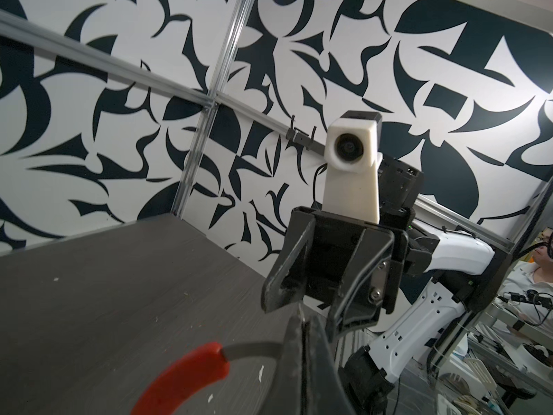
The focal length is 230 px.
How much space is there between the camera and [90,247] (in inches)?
25.42

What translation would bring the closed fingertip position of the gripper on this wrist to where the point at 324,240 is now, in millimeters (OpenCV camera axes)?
(31, -22, 94)

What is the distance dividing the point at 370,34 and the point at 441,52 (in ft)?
0.665

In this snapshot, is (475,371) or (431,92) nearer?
(431,92)

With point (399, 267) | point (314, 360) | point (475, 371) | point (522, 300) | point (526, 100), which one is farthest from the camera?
point (475, 371)

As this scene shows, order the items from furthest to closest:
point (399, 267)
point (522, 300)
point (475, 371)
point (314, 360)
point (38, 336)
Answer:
point (475, 371), point (522, 300), point (38, 336), point (399, 267), point (314, 360)

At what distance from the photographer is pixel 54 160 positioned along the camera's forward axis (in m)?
0.570

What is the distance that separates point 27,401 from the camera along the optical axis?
1.216 ft

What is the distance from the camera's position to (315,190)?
76.6 centimetres

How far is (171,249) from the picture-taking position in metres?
0.753

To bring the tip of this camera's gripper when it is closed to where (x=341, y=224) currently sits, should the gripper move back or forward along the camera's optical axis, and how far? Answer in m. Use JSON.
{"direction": "forward", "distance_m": 0.086}

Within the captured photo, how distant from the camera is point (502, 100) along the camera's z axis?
1.758ft

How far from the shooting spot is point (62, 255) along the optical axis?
596 mm

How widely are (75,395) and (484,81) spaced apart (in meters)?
1.035

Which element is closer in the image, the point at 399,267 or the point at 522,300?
the point at 399,267

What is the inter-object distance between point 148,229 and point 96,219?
0.425ft

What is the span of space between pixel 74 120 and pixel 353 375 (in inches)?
30.53

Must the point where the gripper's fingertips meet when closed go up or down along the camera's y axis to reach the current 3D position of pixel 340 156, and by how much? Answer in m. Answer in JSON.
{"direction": "up", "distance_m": 0.084}

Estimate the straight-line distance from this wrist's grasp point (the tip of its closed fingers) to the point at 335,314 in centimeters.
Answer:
4.8

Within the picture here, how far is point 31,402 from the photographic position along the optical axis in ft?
1.217

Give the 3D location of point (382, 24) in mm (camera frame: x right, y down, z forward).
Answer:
(307, -497, 620)

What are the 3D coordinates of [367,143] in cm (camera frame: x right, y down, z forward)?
(6.5, -4.2, 15.4)

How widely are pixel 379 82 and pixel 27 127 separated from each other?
824 millimetres

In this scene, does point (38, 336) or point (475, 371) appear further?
point (475, 371)

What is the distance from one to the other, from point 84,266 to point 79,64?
0.407 metres

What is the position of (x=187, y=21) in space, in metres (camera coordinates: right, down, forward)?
(-0.239, -0.477, 0.650)

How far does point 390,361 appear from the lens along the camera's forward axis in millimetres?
423
